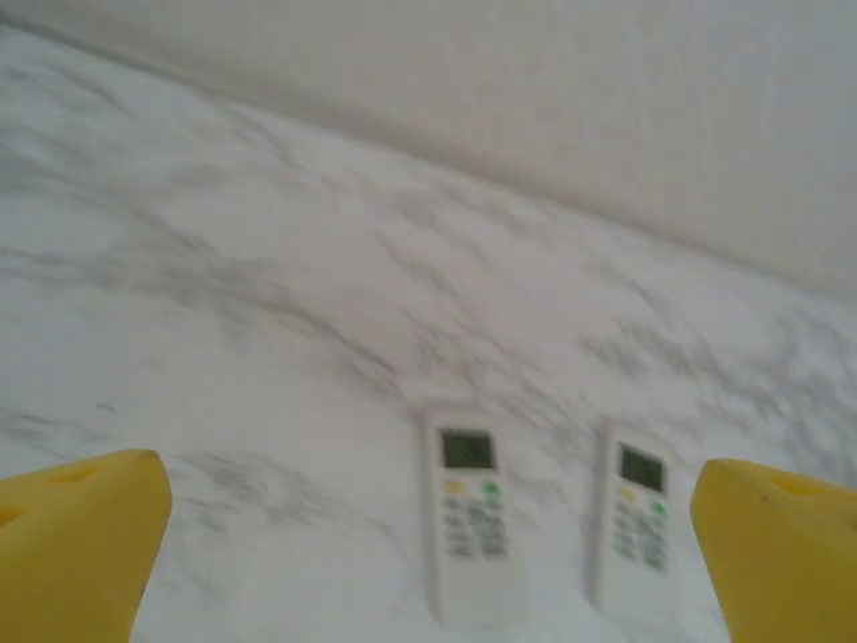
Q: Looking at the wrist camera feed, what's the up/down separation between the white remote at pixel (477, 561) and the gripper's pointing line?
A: Down: 8.7 in
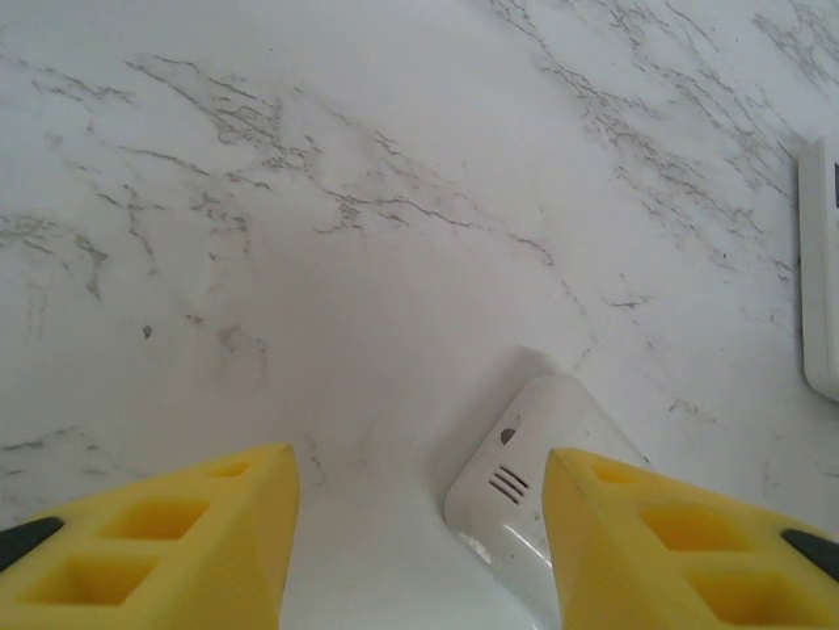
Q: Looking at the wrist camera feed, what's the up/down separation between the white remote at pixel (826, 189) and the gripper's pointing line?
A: Up: 0.2 in
